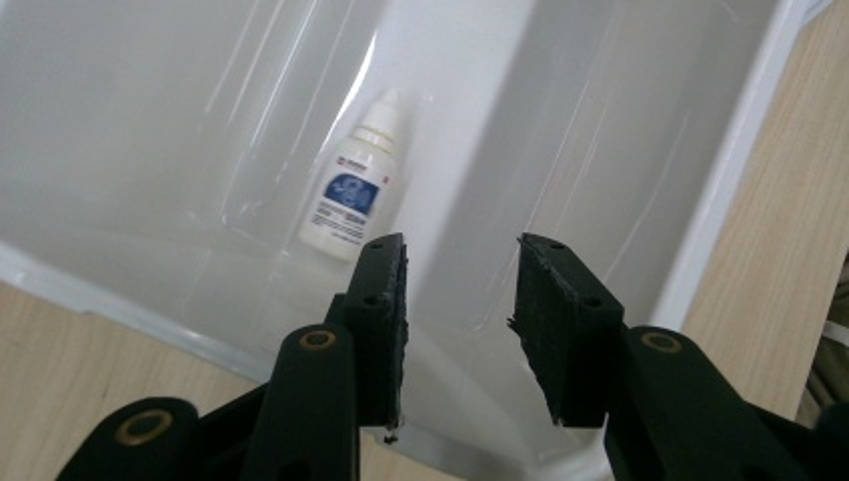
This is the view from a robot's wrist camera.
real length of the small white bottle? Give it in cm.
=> 9.1cm
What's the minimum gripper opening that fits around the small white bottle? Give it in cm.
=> 3.3cm
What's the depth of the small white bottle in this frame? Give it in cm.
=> 22.6cm
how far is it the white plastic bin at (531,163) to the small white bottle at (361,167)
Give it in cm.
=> 8.9cm
